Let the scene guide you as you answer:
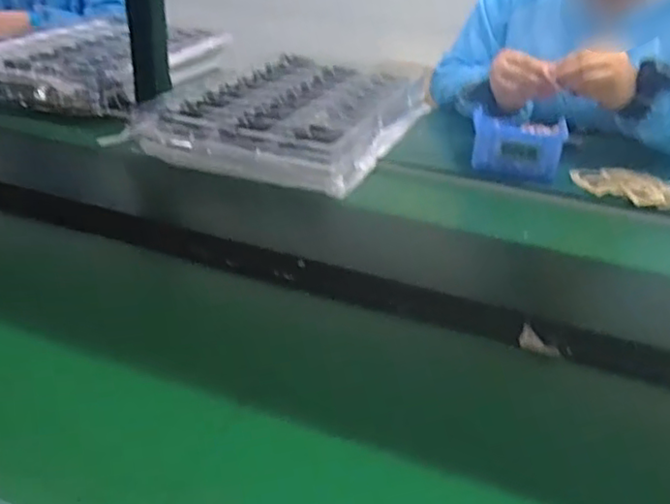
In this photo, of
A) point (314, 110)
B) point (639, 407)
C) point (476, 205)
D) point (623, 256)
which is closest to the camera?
point (639, 407)

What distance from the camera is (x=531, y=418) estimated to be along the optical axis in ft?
1.812

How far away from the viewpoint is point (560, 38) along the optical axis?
3.598 feet

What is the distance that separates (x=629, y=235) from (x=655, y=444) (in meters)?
0.288

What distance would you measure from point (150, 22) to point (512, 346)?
2.319 ft

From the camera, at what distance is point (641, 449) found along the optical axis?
51.8 centimetres

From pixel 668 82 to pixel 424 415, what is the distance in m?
0.625

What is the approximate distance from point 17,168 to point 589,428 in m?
0.918

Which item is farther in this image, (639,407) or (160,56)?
(160,56)

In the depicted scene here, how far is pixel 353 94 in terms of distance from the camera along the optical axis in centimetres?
104.2

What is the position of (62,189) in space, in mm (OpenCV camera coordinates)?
(-437, -100, 1035)

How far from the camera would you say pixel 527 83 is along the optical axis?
0.938 m

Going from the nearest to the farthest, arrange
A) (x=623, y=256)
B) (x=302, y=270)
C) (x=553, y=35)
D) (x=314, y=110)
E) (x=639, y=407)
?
(x=639, y=407), (x=302, y=270), (x=623, y=256), (x=314, y=110), (x=553, y=35)

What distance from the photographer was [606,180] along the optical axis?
2.771 ft

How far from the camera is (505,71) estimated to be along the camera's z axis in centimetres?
95.0

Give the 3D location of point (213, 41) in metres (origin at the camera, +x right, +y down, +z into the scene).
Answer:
(-0.238, -0.412, 1.263)

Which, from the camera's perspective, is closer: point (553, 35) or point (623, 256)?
point (623, 256)

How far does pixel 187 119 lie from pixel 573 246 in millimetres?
514

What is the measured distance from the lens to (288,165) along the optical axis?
0.805m

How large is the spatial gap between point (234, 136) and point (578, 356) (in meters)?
0.503

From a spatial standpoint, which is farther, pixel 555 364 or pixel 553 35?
pixel 553 35

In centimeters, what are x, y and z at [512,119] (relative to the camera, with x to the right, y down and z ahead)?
(29.3, -21.8, 106.6)

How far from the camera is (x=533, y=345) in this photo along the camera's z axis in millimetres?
545
